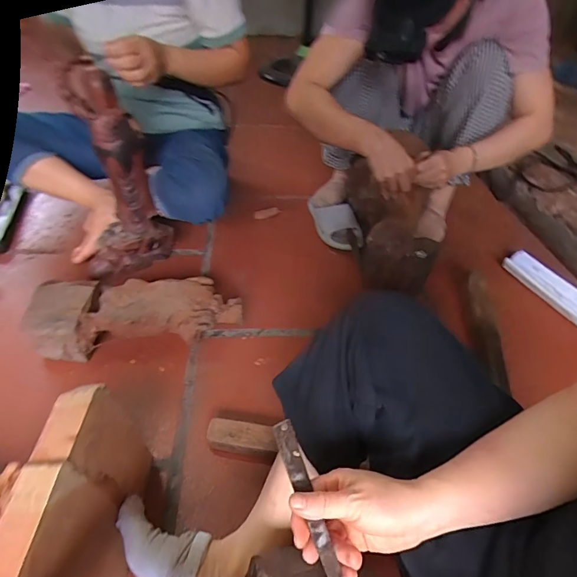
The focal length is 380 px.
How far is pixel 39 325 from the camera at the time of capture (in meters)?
0.667

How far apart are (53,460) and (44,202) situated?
88.2cm

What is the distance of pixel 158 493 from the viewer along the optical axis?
0.577 m

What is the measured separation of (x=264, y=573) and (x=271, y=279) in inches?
26.65

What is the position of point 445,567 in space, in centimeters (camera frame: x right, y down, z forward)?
(15.1, 27.0, 37.1)

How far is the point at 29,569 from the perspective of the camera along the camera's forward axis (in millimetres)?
332

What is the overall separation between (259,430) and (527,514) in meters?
0.376

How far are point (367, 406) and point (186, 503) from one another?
339 mm

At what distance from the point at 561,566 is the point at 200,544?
1.256 feet

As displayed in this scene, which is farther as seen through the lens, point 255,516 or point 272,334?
point 272,334

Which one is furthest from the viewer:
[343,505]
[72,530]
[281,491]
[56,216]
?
[56,216]

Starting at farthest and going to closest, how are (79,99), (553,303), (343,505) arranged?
1. (553,303)
2. (79,99)
3. (343,505)

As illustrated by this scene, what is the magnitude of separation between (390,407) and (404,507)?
0.359 ft

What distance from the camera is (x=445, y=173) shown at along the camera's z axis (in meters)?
0.762

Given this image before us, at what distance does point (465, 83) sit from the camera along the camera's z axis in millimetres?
787

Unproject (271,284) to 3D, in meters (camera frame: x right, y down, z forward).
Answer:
(-0.045, -0.011, 0.984)

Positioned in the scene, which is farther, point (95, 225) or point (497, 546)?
point (95, 225)

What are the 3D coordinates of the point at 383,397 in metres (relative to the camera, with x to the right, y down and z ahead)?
(0.107, 0.123, 0.433)

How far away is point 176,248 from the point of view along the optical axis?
987mm

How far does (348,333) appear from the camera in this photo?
1.504 feet

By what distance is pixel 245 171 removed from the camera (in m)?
1.451

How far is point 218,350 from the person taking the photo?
76.8cm

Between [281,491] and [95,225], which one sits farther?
[95,225]
